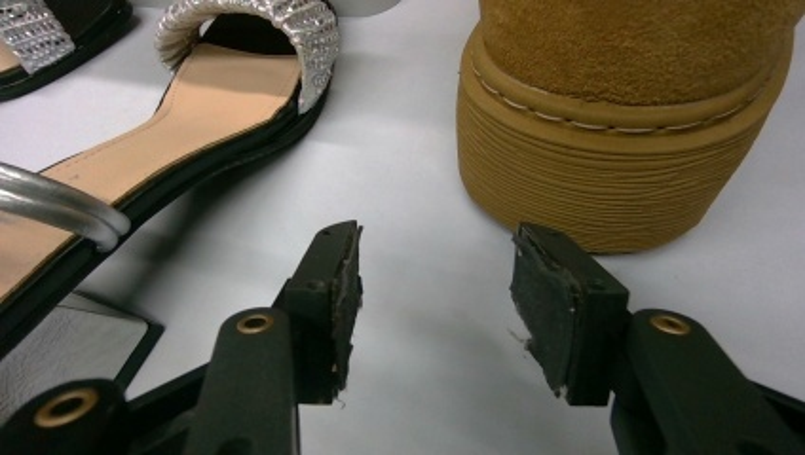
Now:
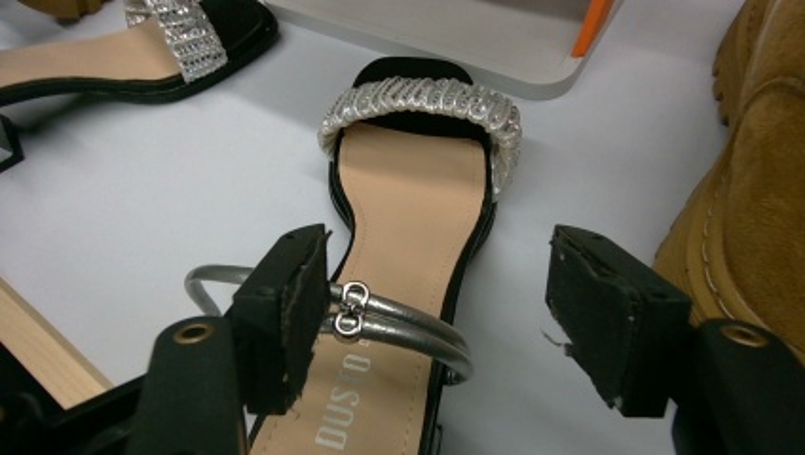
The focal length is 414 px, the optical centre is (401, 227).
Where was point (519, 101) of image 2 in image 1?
[355, 22]
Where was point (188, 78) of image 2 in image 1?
[30, 68]
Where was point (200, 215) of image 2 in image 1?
hidden
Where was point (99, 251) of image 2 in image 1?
out of view
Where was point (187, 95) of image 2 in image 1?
[34, 88]
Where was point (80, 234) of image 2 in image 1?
out of view
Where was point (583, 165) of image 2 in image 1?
[414, 57]
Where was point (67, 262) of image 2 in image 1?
out of view
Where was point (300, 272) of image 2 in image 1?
on the gripper
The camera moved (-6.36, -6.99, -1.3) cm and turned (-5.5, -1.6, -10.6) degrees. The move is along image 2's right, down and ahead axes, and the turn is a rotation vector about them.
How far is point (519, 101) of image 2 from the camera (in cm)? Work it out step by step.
Same point in image 1: (355, 22)
Lens distortion: small
Without the rotation = (355, 22) rotated by (5.5, 1.6, 10.6) degrees = (409, -34)
Parallax in y = -34 - 101 = -135 px
Pixels from centre = -34 - 227 = -261 px
Depth = (focal length * move down - pixels from centre * move ahead) / parallax = (414 * (-6.99) - (-261) * (-1.3)) / (-135) = (-2893.86 - 339.3) / (-135) = -3233.16 / (-135) = 23.9 cm
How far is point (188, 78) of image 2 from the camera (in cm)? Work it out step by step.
Same point in image 1: (30, 68)
Lens distortion: small
Without the rotation = (30, 68) rotated by (5.5, 1.6, 10.6) degrees = (72, -42)
Parallax in y = -42 - 78 = -120 px
Pixels from centre = -42 - 227 = -269 px
Depth = (focal length * move down - pixels from centre * move ahead) / parallax = (414 * (-6.99) - (-269) * (-1.3)) / (-120) = (-2893.86 - 349.7) / (-120) = -3243.56 / (-120) = 27.0 cm
